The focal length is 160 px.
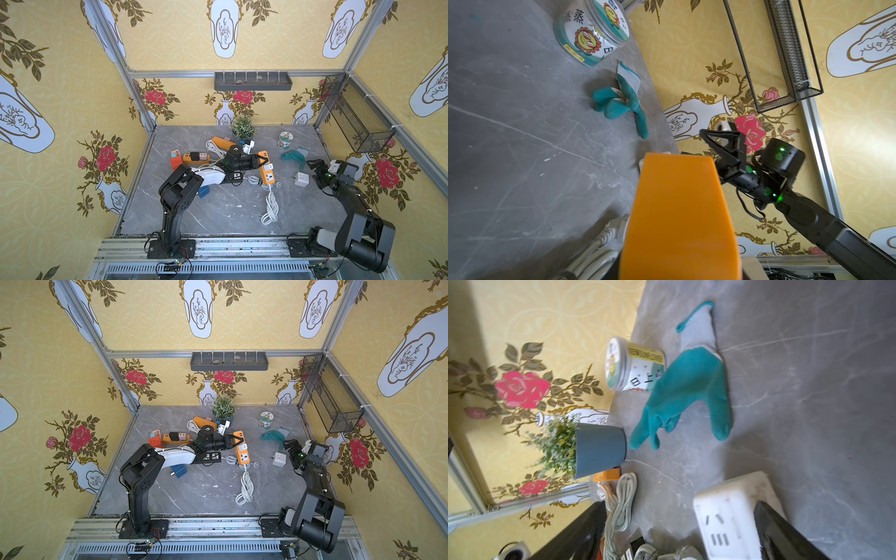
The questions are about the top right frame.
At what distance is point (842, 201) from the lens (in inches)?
19.46

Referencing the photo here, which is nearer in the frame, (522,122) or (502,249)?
(502,249)

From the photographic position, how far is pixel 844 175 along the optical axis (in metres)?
0.47

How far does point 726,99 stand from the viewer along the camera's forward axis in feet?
1.72

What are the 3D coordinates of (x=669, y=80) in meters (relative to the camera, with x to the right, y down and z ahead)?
(-0.015, -0.185, 0.566)

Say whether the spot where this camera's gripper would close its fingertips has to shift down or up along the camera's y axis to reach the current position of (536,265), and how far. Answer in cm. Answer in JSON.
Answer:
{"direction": "down", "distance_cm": 6.8}

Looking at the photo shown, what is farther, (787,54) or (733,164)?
(787,54)

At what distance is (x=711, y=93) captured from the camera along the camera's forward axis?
53.3 cm

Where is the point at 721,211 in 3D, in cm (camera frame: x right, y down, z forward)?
(2.1, 3.0, 6.6)

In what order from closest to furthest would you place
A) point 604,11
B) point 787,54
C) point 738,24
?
point 604,11
point 787,54
point 738,24

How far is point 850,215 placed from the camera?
499 millimetres

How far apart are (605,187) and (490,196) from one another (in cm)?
12.3

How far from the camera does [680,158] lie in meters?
0.09

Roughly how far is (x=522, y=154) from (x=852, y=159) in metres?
0.75

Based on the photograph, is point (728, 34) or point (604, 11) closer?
point (604, 11)

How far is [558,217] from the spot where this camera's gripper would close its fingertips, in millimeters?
162

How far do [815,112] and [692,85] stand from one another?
36.0cm

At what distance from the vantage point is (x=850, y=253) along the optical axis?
0.23 meters

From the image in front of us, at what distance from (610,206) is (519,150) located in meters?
0.14

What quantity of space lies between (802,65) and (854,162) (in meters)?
0.32

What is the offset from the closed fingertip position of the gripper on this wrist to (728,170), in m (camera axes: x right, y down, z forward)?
(0.097, 0.006, 0.179)

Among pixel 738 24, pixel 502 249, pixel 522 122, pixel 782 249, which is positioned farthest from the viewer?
pixel 738 24

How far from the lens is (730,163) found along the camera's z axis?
0.25 metres

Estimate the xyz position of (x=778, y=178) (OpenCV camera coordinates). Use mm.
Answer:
(196, 74, 292)

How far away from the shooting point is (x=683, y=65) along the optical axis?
1.763ft

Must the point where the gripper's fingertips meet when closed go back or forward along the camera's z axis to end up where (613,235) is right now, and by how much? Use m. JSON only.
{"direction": "forward", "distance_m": 0.117}

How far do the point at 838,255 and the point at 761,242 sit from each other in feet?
0.89
